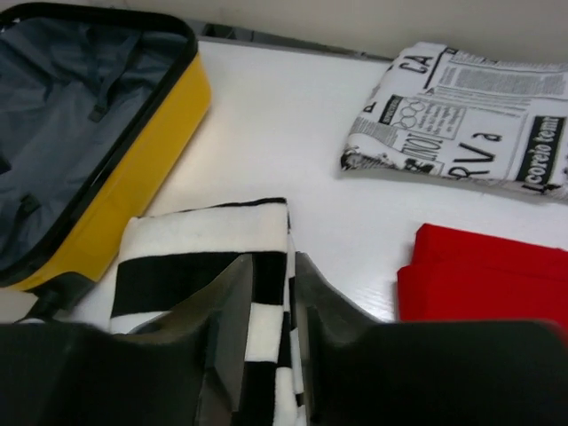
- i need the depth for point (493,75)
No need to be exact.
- Looking through the camera, point (493,75) is about 48 centimeters away.
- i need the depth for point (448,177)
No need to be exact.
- Looking through the camera, point (448,177) is about 42 centimeters away.
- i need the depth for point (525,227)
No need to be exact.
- Looking through the camera, point (525,227) is about 39 centimeters away.
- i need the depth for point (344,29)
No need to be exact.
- Looking through the camera, point (344,29) is about 58 centimeters away.
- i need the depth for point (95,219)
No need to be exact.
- Looking through the camera, point (95,219) is about 38 centimeters away.
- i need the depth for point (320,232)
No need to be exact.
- Looking through the camera, point (320,232) is about 43 centimeters away.
